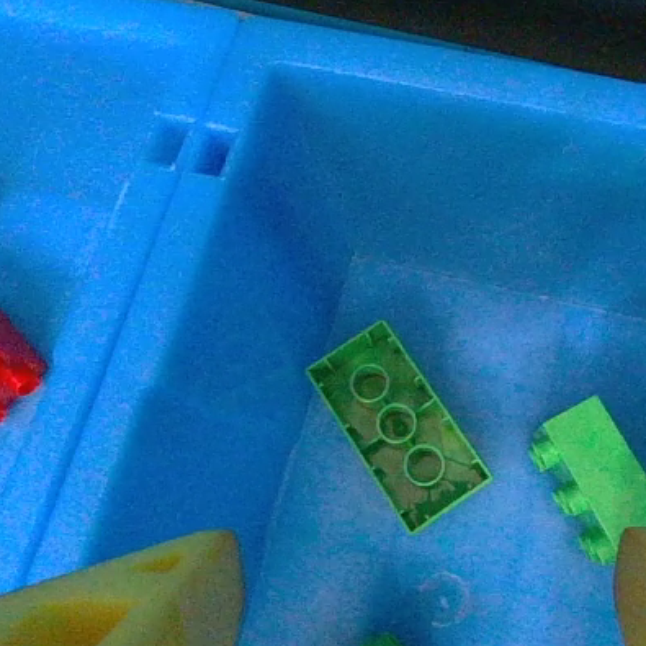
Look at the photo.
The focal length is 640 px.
[request] Cropping away the half of the image with the part of the blue tray located at x=192, y=193, which half would be kept, left or right?
[reply] right
[request] Say the blue tray located at x=192, y=193 is blown leftward. Does it drift toward the edge or the middle of the image?
[reply] the edge
